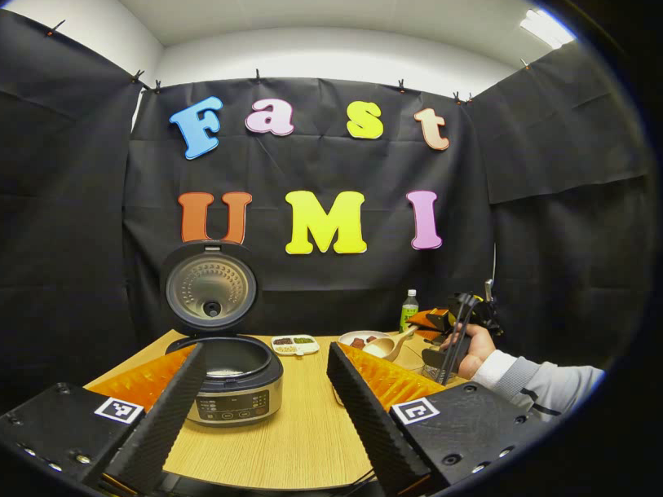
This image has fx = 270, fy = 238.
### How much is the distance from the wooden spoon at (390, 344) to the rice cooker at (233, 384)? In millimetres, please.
344

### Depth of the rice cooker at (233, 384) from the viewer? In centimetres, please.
34

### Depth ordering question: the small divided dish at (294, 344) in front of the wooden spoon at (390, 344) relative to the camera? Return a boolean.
False

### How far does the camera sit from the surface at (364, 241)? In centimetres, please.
110

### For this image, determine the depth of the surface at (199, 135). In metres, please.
0.94

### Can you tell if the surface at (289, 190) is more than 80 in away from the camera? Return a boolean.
False

